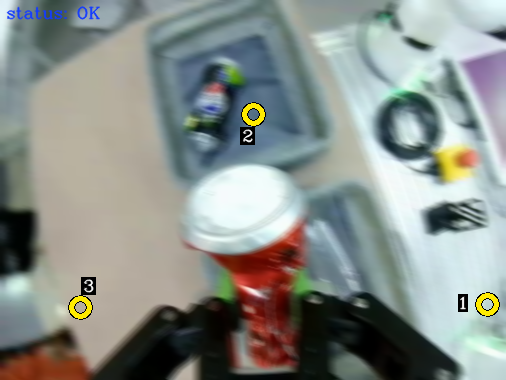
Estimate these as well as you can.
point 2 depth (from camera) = 17.5 inches
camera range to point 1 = 19.9 inches
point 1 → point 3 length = 35.6 inches
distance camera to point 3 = 16.7 inches
